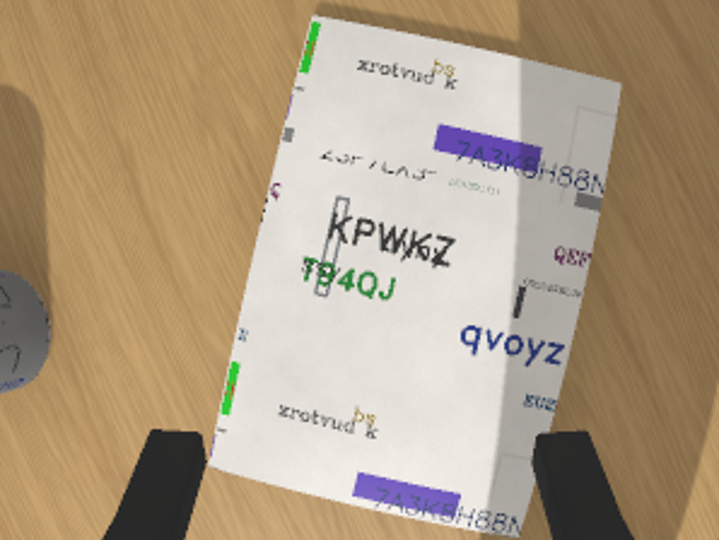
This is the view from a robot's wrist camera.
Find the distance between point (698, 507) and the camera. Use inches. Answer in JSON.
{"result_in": 12.5}

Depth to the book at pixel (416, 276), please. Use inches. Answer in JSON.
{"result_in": 12.3}

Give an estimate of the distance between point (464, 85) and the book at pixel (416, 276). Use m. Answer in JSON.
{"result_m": 0.091}

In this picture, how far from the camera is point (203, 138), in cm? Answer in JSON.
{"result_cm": 33.3}

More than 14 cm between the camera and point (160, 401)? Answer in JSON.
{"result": true}

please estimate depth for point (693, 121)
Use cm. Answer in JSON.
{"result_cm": 31.6}

